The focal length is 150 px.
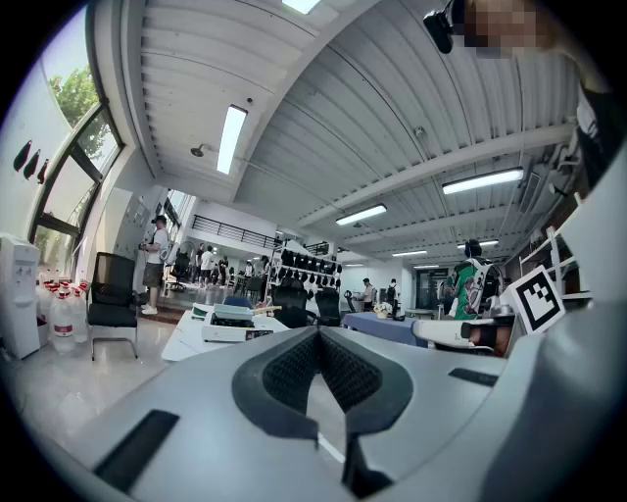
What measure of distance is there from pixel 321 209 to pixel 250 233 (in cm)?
314.2

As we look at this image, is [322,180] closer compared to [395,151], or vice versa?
[395,151]

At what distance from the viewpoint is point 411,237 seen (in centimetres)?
439.5

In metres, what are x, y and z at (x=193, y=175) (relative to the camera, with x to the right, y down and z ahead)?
(-2.776, -1.745, 2.569)

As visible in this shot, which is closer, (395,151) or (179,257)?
(395,151)

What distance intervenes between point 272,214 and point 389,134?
10.938 feet

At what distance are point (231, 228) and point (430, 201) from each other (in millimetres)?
5935

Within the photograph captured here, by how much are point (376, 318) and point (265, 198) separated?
3.42 metres

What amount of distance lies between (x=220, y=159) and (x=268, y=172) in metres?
0.81

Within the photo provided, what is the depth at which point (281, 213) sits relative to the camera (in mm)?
4123

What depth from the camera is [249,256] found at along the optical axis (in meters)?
5.58

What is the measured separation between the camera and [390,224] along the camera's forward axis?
12.571 feet

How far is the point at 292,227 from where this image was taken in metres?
4.33

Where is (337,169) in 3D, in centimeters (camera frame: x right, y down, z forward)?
(34.9, -138.1, 223.9)

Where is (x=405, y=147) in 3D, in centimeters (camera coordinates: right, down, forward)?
(119.8, -142.6, 158.0)

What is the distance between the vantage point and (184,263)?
3.72m

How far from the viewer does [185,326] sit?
23.88 inches

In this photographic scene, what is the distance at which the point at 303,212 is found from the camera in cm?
391.5

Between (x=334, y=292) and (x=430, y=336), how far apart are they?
2468mm

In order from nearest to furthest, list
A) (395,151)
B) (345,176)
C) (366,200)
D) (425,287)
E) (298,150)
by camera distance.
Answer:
1. (395,151)
2. (298,150)
3. (345,176)
4. (366,200)
5. (425,287)

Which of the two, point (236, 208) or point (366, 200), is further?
point (236, 208)

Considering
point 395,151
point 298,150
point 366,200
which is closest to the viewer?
point 395,151

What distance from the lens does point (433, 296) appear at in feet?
16.54
